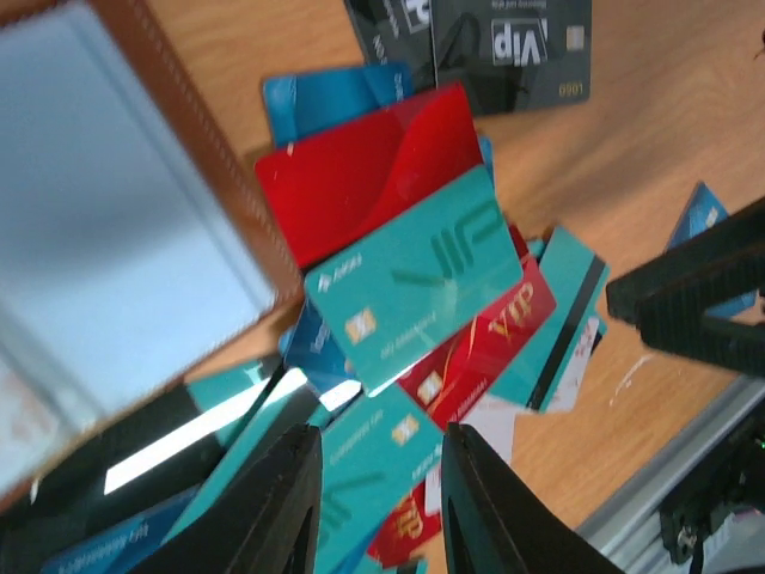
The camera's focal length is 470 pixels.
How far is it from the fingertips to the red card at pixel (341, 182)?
Roughly 95 mm.
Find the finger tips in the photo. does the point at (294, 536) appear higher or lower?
Lower.
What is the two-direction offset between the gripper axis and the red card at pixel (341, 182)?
Left 15 mm and up 33 mm.
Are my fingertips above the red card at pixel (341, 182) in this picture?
No.
